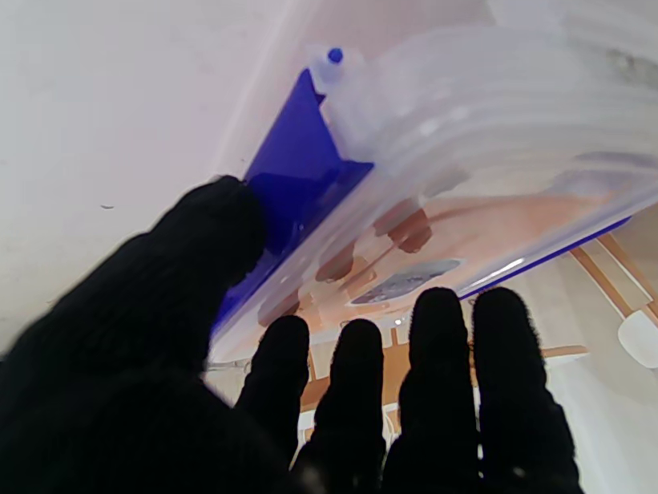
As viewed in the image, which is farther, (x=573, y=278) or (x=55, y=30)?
(x=573, y=278)

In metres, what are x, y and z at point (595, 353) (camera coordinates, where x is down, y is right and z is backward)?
(0.098, 0.246, -0.402)

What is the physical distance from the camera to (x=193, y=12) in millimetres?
127

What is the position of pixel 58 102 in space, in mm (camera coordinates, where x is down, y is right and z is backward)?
(-47, -88, -142)

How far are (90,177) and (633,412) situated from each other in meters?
0.441

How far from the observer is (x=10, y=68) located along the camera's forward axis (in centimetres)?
12.7

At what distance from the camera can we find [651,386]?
14.72 inches

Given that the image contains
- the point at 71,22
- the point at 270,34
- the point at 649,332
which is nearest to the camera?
the point at 71,22

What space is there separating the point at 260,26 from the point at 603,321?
413 millimetres

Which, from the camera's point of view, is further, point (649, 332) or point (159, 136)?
point (649, 332)

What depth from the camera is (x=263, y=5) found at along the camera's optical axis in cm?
13.1

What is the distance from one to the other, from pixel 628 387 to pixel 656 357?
3.6cm

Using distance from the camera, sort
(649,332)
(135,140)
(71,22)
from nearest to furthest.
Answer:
1. (71,22)
2. (135,140)
3. (649,332)

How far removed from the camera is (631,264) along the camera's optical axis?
0.418 m

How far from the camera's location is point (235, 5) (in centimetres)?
12.9

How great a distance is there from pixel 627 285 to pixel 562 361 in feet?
0.309

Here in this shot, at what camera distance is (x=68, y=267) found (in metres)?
0.245

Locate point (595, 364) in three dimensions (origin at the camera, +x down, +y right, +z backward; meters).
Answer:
(0.108, 0.244, -0.399)

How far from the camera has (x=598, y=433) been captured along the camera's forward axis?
376 millimetres

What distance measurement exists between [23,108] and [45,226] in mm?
80

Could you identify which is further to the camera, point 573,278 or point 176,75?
point 573,278

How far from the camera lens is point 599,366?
0.397m

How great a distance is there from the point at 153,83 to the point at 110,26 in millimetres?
23
